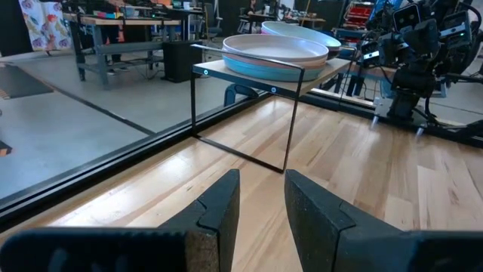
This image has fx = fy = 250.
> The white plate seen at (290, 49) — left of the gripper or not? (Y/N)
N
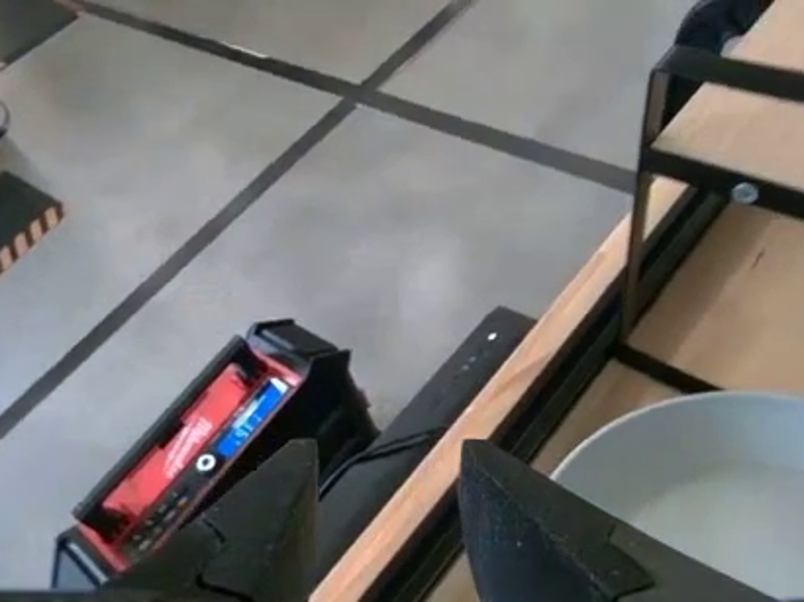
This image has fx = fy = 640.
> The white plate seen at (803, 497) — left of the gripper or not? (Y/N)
N
